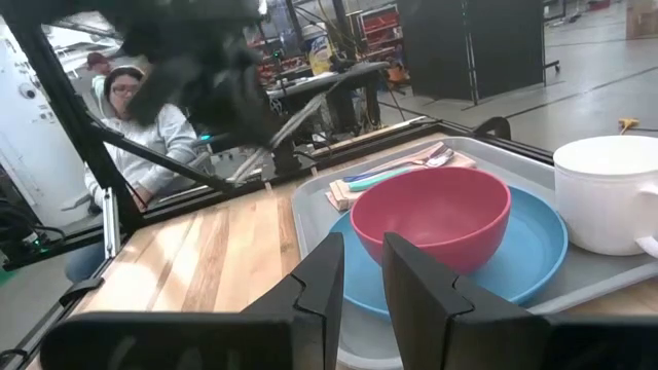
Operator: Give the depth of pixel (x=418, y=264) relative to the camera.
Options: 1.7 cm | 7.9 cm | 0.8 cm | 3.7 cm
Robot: 7.9 cm
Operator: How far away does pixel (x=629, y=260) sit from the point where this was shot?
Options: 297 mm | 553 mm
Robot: 297 mm
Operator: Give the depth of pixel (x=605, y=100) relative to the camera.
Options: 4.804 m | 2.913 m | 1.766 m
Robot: 2.913 m
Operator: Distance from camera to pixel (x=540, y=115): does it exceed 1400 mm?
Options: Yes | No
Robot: Yes
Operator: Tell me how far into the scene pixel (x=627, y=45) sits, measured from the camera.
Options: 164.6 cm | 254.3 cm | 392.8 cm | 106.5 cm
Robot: 392.8 cm
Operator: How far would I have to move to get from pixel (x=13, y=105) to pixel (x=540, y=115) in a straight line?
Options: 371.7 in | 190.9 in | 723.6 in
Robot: 190.9 in
